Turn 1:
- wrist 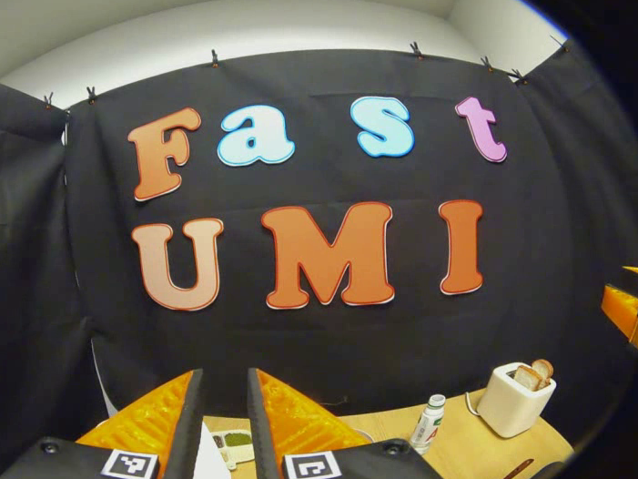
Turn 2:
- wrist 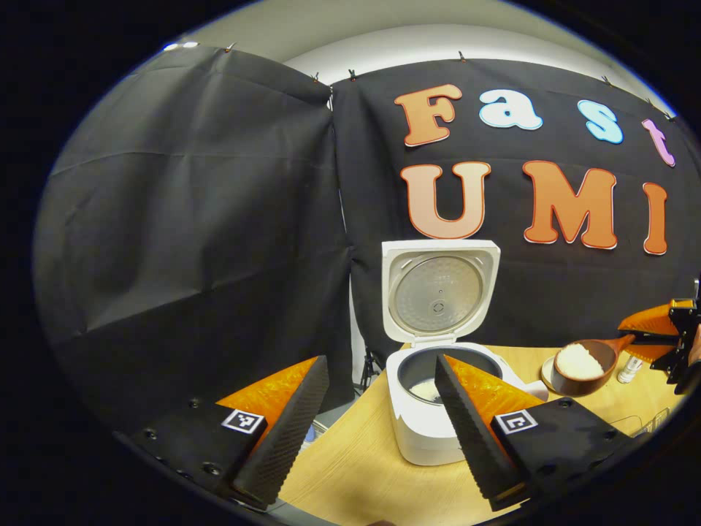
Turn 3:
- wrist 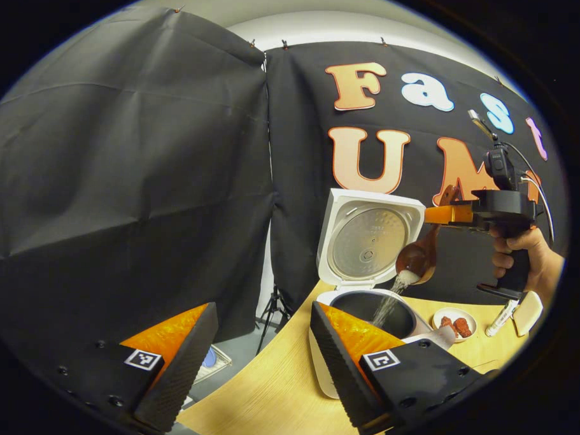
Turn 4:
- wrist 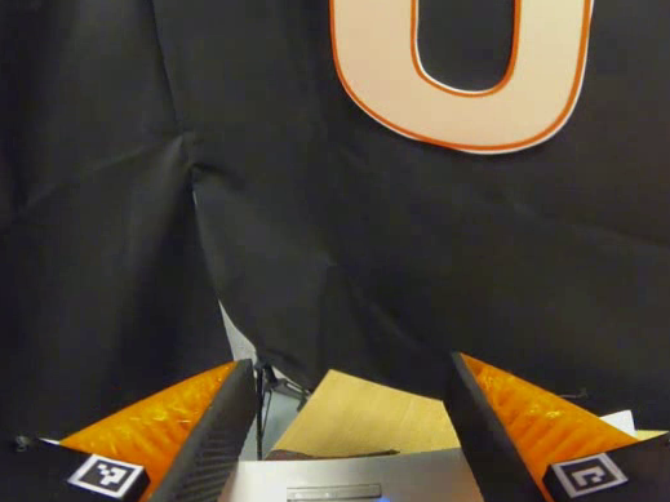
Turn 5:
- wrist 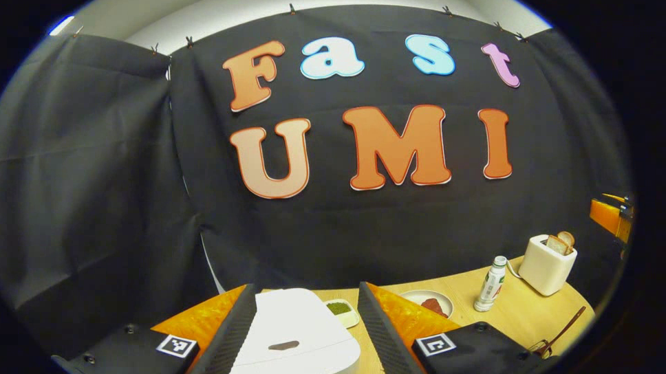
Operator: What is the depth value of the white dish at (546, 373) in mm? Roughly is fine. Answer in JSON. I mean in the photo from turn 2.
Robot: {"estimate_mm": 390}
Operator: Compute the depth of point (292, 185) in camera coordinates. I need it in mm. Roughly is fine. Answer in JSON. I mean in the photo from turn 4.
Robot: {"estimate_mm": 621}
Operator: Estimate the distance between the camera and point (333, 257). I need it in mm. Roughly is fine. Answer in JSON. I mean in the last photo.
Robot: {"estimate_mm": 799}
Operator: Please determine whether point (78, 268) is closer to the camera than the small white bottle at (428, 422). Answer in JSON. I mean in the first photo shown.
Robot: {"estimate": false}
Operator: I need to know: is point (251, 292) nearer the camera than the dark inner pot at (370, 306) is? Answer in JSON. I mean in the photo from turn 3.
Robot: {"estimate": false}
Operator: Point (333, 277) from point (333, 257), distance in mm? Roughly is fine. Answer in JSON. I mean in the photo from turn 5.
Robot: {"estimate_mm": 107}
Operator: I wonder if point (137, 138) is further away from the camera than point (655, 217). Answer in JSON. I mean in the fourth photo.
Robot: {"estimate": true}
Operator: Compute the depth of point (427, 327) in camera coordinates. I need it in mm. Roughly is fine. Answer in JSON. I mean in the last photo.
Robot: {"estimate_mm": 80}
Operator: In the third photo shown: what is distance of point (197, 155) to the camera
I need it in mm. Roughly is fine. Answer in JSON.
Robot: {"estimate_mm": 520}
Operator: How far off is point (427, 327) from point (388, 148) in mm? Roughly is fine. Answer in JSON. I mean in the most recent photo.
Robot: {"estimate_mm": 661}
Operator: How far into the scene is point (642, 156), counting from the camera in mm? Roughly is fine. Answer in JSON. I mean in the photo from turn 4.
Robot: {"estimate_mm": 309}
